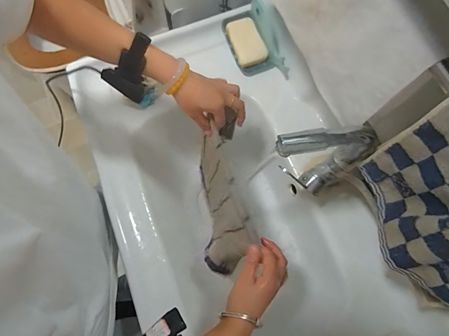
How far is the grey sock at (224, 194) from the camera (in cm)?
57.4
